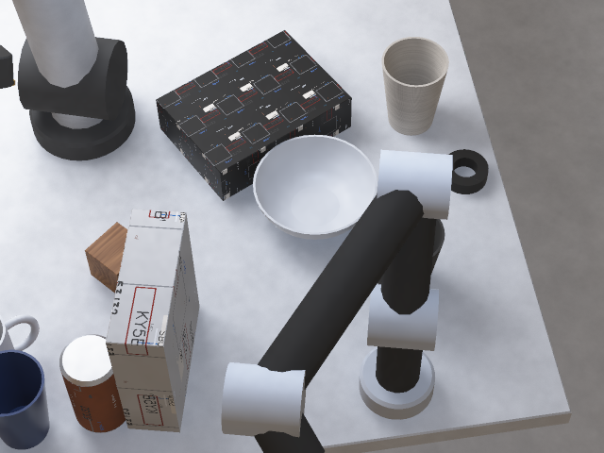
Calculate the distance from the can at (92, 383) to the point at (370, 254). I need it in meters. 0.36 meters.
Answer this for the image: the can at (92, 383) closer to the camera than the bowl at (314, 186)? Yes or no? Yes.
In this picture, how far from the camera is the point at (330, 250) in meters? 1.70 meters.
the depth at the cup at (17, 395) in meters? 1.56 meters.
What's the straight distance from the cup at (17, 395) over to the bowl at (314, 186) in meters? 0.47 meters.
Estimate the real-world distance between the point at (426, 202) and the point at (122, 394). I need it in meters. 0.41 meters.
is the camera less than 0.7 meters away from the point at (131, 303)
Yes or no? No.
